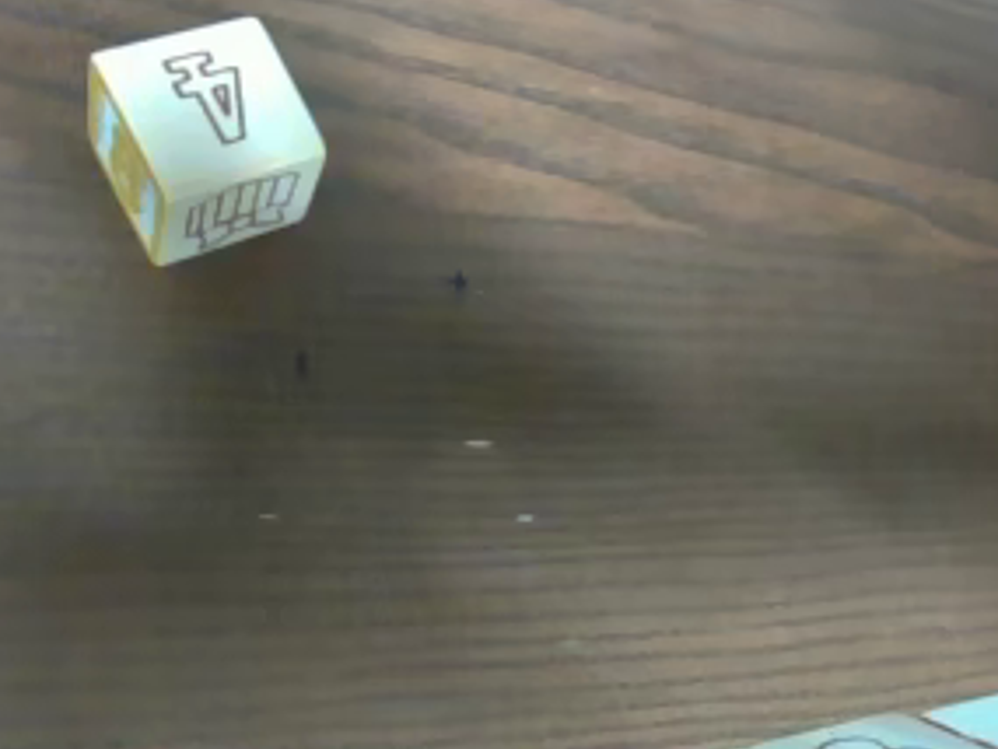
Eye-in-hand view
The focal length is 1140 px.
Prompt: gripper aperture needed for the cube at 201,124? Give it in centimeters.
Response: 3.7 centimeters

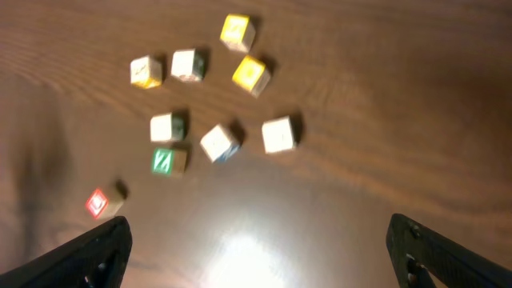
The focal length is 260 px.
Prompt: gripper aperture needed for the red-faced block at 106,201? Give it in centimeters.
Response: 4.0 centimeters

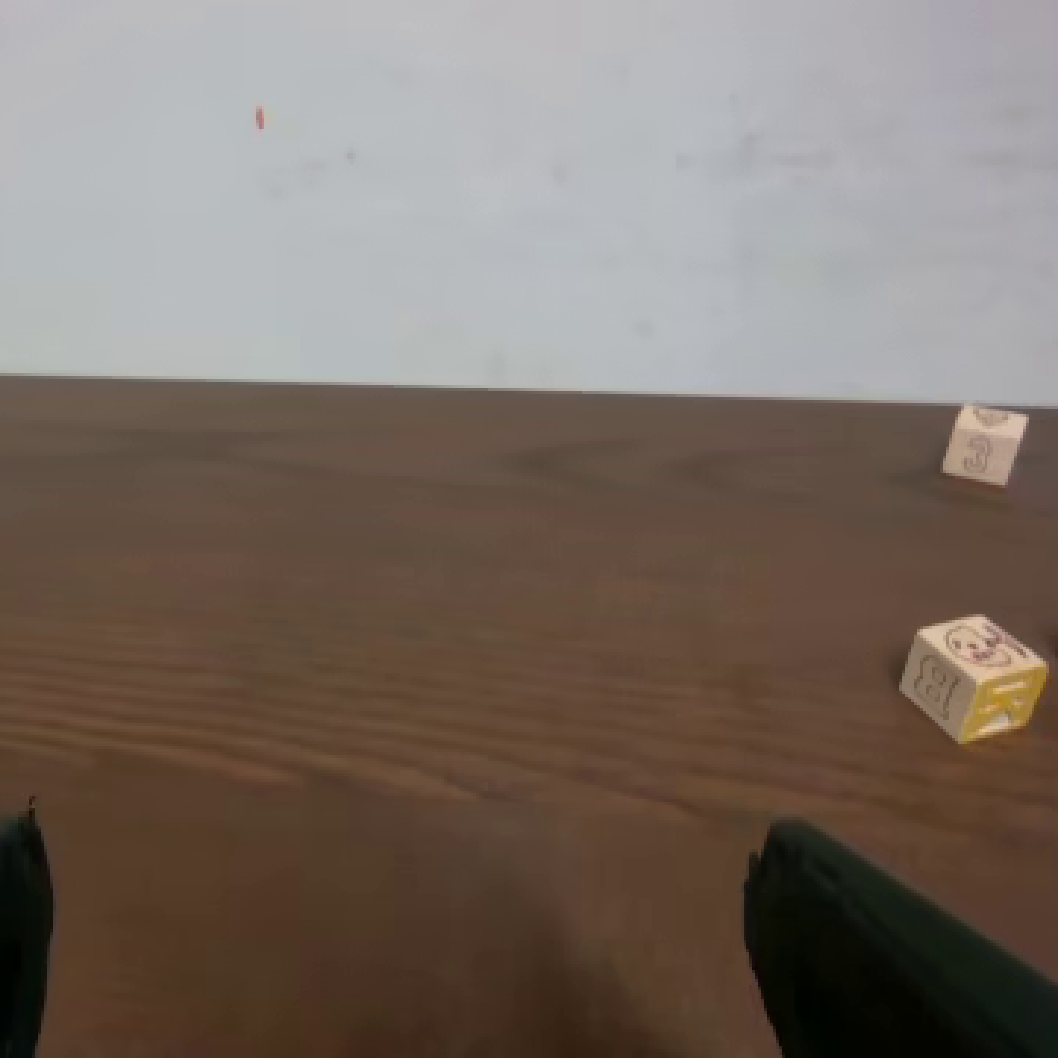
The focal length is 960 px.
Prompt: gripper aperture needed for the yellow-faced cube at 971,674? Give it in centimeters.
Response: 4.5 centimeters

